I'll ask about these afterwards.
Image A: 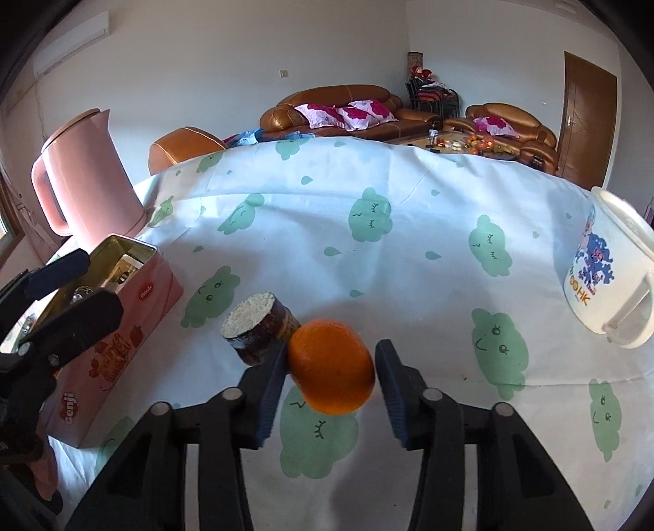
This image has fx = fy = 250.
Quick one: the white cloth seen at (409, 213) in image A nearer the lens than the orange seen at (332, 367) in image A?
nope
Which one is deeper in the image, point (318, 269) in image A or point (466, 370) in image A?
point (318, 269) in image A
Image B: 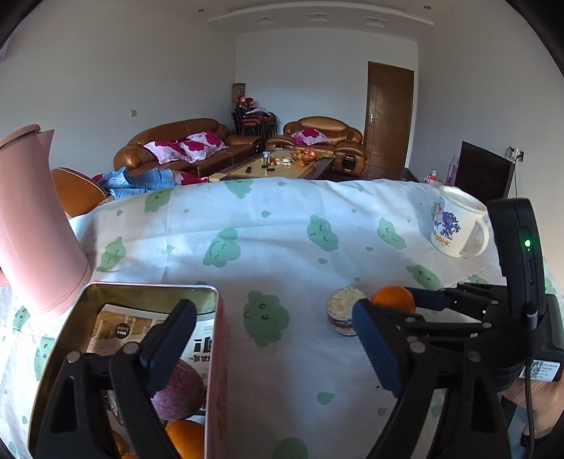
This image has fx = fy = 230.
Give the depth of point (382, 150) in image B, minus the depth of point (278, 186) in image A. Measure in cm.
342.9
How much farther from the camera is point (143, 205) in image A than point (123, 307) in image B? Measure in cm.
16.8
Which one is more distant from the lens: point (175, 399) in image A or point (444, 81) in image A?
point (444, 81) in image A
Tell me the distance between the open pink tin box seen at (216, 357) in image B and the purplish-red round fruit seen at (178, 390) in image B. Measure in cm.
3.7
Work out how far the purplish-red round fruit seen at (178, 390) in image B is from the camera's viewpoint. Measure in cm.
9.3
